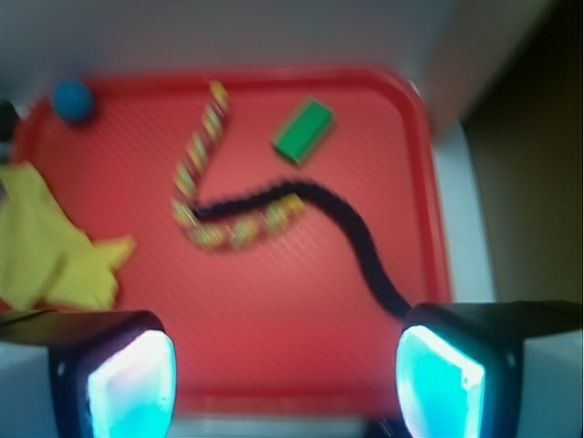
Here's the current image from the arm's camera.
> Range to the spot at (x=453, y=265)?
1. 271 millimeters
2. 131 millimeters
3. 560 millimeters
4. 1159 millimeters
1
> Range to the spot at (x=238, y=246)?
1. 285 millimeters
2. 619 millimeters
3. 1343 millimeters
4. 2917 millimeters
1
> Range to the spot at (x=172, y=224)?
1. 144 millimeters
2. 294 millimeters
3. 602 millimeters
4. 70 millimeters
2
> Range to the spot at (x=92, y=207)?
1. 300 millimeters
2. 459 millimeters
1
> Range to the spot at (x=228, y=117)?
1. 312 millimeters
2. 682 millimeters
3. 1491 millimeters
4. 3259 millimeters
1
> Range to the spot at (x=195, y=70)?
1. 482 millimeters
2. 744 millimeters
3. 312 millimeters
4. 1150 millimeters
3
